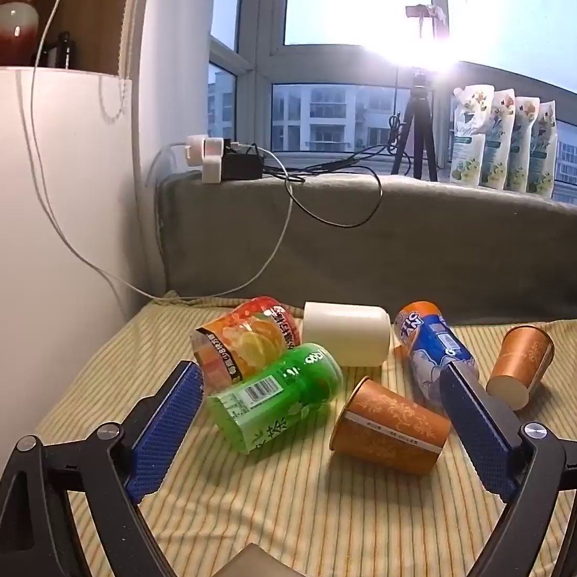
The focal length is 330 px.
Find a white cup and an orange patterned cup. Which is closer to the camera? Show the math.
White cup: at (346, 332), depth ~ 34.0 cm
Orange patterned cup: at (393, 424), depth ~ 22.1 cm
Compare the depths: 22.1 < 34.0
Closer: orange patterned cup
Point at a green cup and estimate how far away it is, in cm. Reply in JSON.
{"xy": [274, 393], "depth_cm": 25.3}
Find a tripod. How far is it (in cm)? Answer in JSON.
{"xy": [420, 135], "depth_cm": 52.5}
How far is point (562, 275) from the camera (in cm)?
46.8
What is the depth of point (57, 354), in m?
0.313
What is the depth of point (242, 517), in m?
0.185
